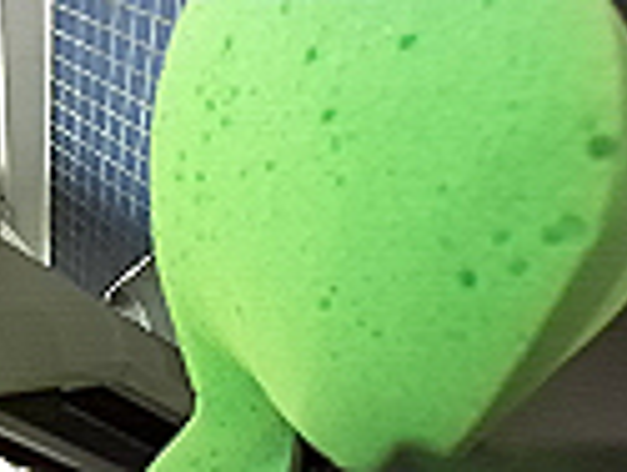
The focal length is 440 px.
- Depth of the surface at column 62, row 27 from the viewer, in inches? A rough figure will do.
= 34
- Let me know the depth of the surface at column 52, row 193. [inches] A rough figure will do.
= 42
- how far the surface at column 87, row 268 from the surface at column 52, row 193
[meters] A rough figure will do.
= 0.21
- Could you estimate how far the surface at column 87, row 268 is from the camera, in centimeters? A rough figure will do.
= 111
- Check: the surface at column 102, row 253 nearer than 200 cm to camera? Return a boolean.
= true
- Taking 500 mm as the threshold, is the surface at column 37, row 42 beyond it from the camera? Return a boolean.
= true
